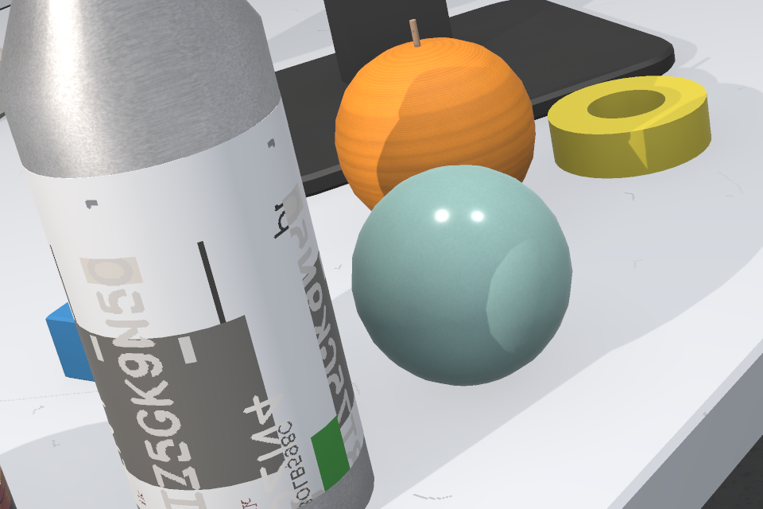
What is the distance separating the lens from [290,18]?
0.878 m

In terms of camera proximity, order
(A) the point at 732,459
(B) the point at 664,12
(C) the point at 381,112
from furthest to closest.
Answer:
(B) the point at 664,12
(C) the point at 381,112
(A) the point at 732,459

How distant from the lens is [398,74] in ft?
1.612

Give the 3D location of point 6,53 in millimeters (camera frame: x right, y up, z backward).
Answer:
(-87, 47, -313)

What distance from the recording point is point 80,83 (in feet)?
0.977

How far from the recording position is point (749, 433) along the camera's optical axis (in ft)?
1.317

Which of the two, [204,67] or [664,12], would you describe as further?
[664,12]

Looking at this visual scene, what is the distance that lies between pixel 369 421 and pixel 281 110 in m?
0.117

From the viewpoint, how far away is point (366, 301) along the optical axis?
1.290 ft

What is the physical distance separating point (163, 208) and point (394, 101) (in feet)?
0.627

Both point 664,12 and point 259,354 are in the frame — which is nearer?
point 259,354

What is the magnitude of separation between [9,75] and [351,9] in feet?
1.196

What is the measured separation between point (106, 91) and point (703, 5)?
49.4 cm

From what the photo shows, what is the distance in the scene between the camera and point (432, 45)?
50.2cm

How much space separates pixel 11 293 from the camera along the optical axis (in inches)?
21.84

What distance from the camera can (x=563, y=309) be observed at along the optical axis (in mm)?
396

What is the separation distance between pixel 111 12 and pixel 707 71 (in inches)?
15.44

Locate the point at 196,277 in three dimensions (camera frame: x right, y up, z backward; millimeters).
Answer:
(-43, -6, -317)

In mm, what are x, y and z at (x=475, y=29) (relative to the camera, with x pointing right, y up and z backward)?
(51, 122, -732)

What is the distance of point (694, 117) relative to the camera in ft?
1.749

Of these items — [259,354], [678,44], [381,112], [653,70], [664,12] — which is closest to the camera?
[259,354]

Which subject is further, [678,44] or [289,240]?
[678,44]

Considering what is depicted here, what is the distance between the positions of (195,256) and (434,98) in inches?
7.40
